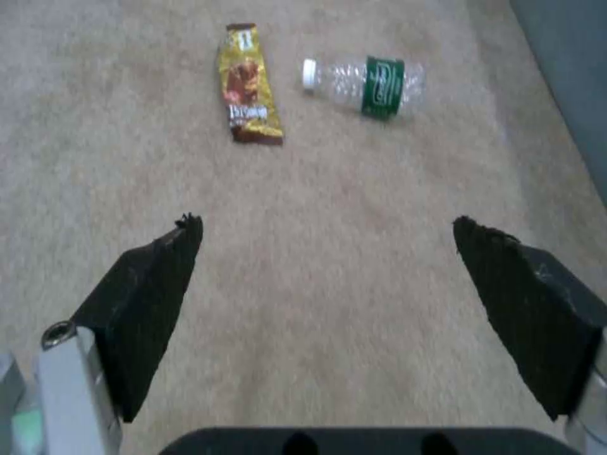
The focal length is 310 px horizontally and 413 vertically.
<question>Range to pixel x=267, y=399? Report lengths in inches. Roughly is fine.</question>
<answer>roughly 10 inches</answer>
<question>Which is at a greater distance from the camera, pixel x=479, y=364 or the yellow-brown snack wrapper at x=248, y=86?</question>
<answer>the yellow-brown snack wrapper at x=248, y=86</answer>
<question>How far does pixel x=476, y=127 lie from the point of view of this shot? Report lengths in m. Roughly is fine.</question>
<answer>roughly 0.49 meters</answer>
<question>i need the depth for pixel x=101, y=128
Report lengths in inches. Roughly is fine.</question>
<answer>roughly 15 inches</answer>
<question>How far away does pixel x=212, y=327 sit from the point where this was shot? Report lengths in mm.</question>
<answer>roughly 278 millimeters</answer>
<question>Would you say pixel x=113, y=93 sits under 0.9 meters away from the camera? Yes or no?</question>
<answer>yes</answer>
